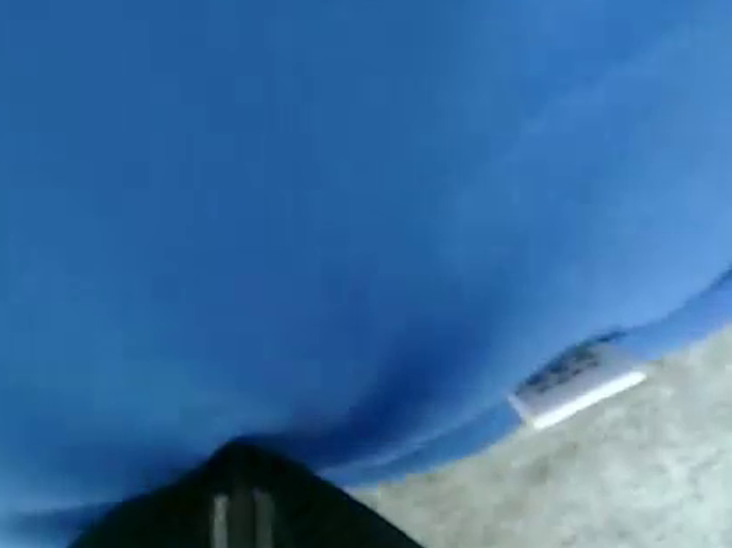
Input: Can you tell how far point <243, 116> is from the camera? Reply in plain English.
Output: The z-distance from the camera to point <243, 116> is 97 mm.
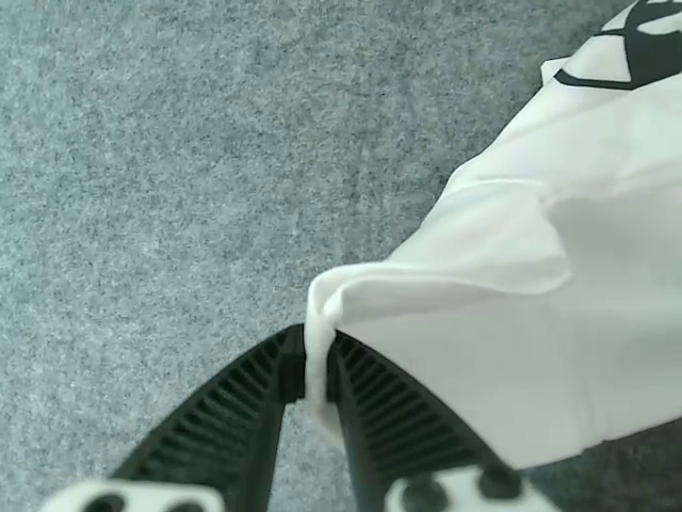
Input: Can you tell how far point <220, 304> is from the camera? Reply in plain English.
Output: The z-distance from the camera to point <220, 304> is 245 mm.
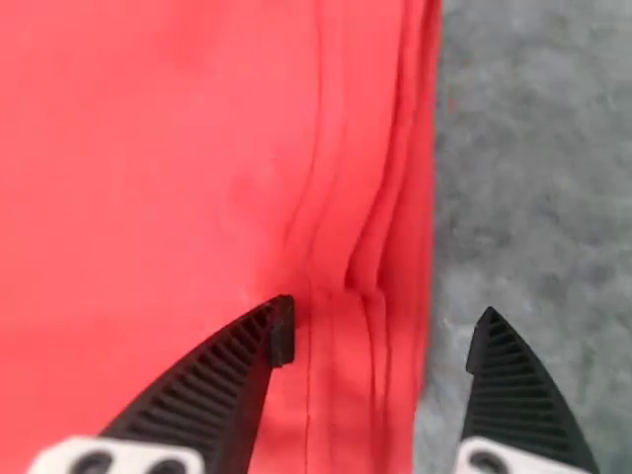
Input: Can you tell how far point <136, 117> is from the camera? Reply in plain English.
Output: The z-distance from the camera to point <136, 117> is 133 mm.
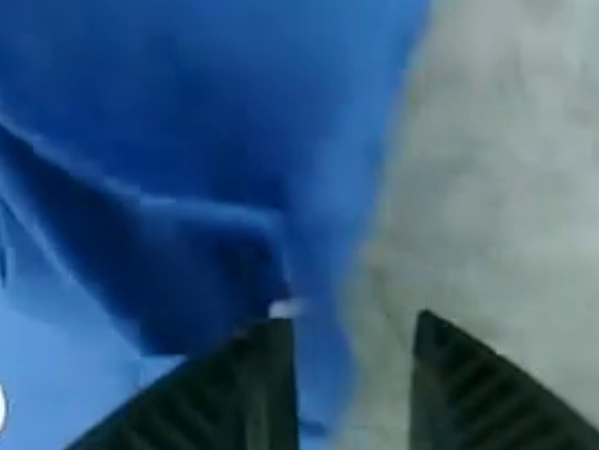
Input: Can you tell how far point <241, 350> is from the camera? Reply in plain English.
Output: The z-distance from the camera to point <241, 350> is 128 mm.
